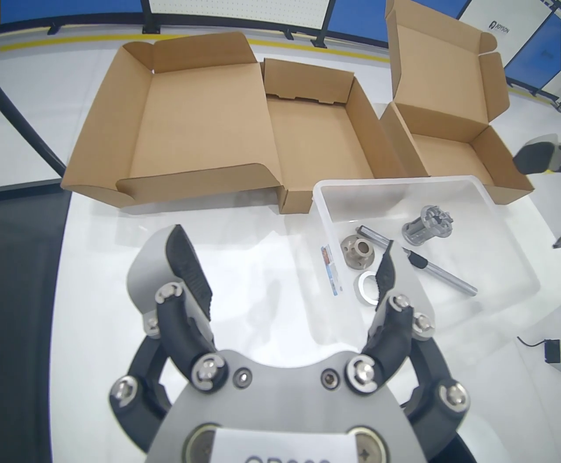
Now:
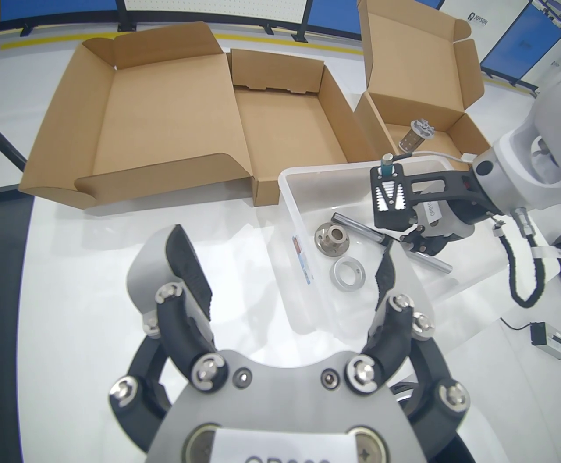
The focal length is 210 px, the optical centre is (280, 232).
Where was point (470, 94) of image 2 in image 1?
[495, 106]
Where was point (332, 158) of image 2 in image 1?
[357, 169]
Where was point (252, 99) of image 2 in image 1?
[281, 107]
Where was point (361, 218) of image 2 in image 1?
[385, 230]
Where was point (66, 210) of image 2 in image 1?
[102, 209]
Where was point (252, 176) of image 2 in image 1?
[282, 185]
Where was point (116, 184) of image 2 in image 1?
[156, 188]
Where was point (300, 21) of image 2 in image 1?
[320, 27]
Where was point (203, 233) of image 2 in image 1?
[231, 238]
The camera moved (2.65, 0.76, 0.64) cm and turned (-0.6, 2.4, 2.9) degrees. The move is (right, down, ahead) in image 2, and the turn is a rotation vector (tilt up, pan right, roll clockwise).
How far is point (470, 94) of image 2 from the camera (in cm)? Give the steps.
In image 1: (495, 106)
Lens distortion: too large to triangulate
Depth by eye ≈ 48.8 cm
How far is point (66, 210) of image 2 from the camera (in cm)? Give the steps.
In image 1: (102, 209)
Lens distortion: too large to triangulate
Depth by eye ≈ 27.3 cm
